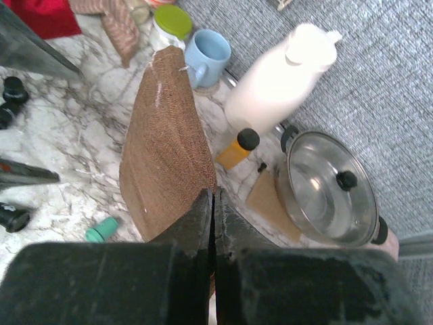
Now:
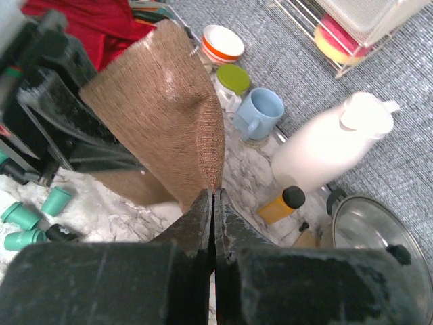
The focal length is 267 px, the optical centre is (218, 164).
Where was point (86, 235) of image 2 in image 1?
[37, 209]
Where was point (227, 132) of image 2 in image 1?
hidden
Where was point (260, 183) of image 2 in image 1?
[215, 130]
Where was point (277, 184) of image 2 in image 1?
[232, 130]
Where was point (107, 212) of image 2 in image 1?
[56, 182]
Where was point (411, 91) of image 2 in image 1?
[351, 18]
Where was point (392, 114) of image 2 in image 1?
[335, 44]
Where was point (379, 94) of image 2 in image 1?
[323, 25]
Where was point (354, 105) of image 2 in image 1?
[298, 37]
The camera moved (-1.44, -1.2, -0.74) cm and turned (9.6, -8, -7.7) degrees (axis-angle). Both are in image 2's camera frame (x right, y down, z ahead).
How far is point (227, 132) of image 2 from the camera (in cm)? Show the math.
In image 1: hidden, so can't triangulate
Depth by eye ~ 64.6 cm
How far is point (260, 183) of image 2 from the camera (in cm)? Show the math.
In image 1: (215, 130)
Lens distortion: small
Without the rotation = (215, 130) rotated by (-9.6, 8, 7.7) degrees = (254, 177)
Shift in x = 254 - 260 = -6 px, too small to triangulate
Depth by eye ~ 61.4 cm
